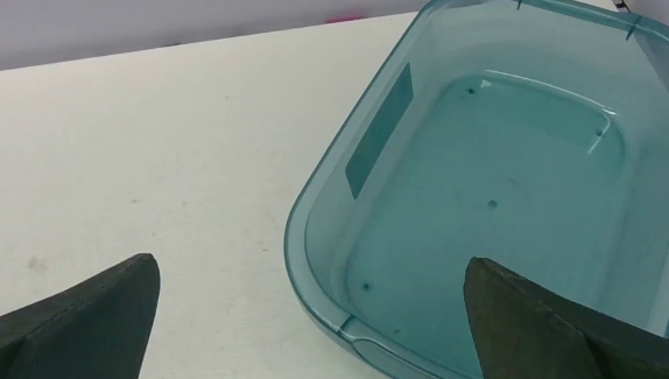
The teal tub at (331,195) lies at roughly 38.9 cm from the camera.
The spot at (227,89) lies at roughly 54.2 cm from the camera.
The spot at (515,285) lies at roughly 11.6 cm from the camera.
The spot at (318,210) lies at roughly 37.5 cm from the camera.
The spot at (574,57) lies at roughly 50.2 cm from the camera.
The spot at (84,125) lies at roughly 52.6 cm from the camera.
